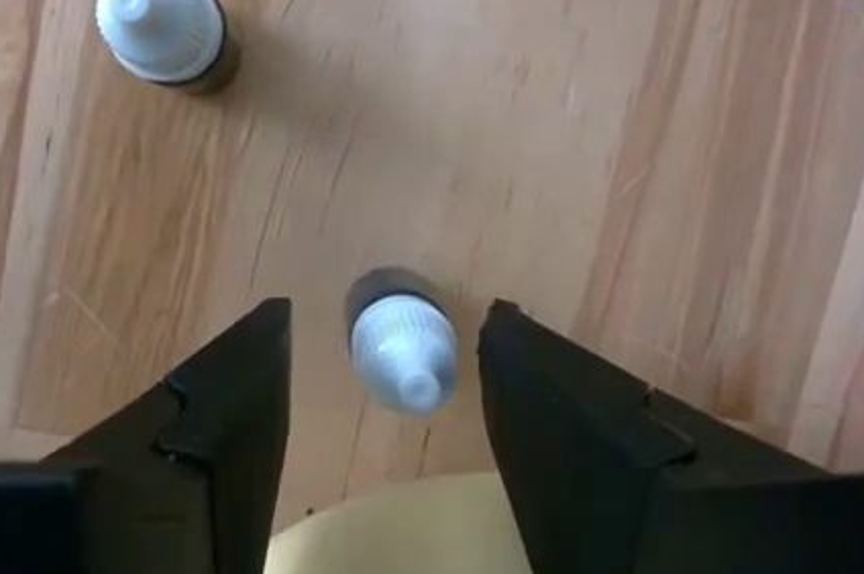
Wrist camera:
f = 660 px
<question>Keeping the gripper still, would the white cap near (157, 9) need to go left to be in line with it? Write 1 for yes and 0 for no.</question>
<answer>0</answer>
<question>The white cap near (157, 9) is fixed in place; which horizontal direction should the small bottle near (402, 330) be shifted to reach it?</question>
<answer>left</answer>
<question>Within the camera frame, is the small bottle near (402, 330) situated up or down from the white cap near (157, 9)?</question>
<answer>down</answer>
